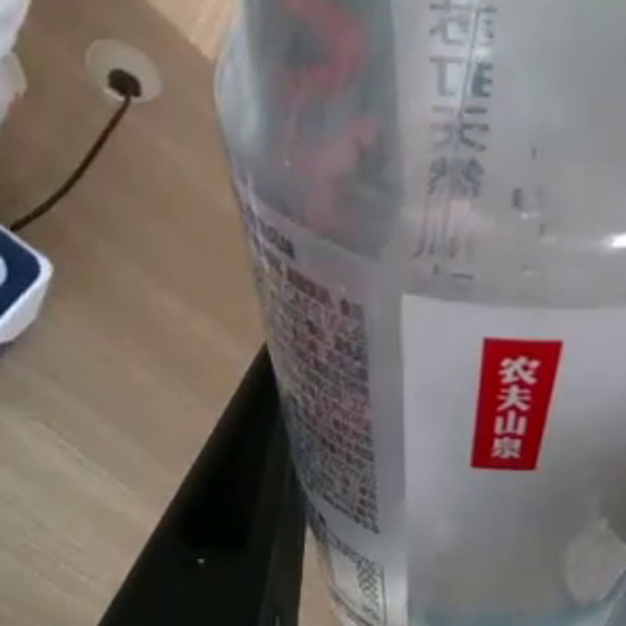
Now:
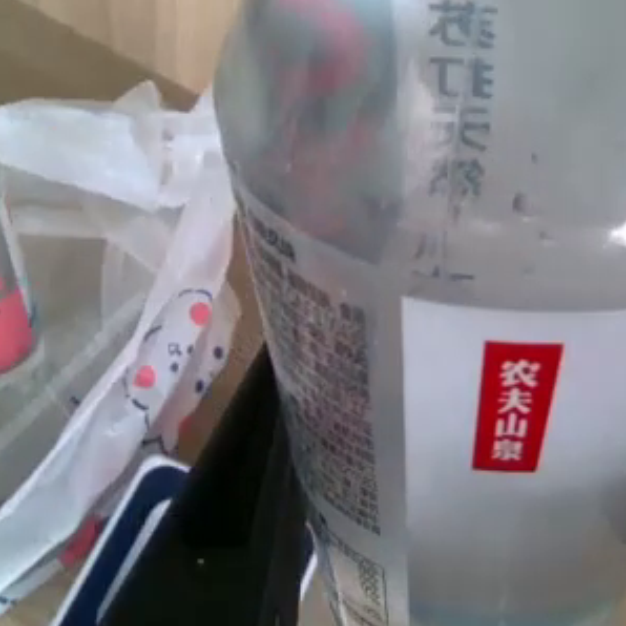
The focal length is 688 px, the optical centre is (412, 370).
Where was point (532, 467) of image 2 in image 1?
on the gripper
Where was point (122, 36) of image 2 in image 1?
out of view
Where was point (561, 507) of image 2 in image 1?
on the gripper
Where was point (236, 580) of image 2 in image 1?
on the gripper
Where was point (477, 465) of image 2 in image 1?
on the gripper
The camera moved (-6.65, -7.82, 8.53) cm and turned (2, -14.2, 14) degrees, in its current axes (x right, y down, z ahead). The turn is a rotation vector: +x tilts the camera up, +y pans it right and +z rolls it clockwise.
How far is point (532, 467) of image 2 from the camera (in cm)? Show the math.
In image 1: it moves with the camera, so can't triangulate
Estimated depth: about 7.3 cm
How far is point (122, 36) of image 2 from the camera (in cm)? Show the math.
In image 1: out of view, so can't triangulate
Estimated depth: about 48.4 cm
